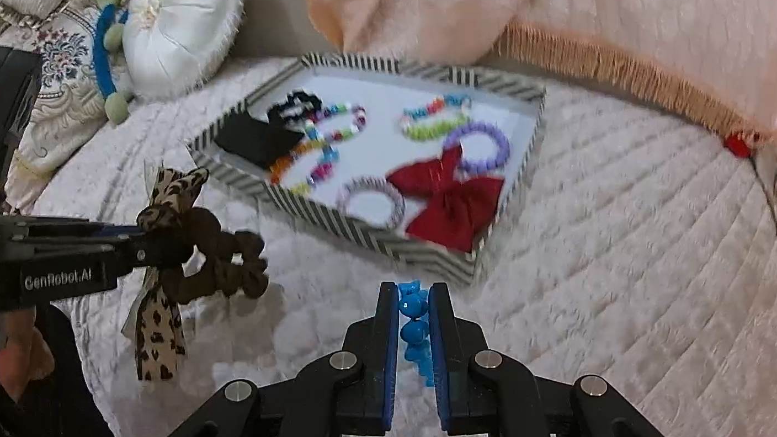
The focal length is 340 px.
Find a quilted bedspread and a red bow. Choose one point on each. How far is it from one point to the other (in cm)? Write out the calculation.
Quilted bedspread: pixel (634, 262), depth: about 21.6 cm
Red bow: pixel (459, 210), depth: about 23.9 cm
Difference across the image: about 14.3 cm
Depth difference = 23.9 - 21.6 = 2.3 cm
Distance = sqrt(difference across the image^2 + depth difference^2) = sqrt(14.3^2 + 2.3^2) = 14.5 cm
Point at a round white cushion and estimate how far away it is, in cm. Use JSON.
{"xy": [186, 1], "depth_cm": 42.3}
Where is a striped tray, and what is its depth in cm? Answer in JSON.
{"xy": [425, 255], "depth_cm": 21.3}
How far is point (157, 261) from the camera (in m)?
0.144
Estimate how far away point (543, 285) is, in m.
0.216
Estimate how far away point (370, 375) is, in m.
0.073
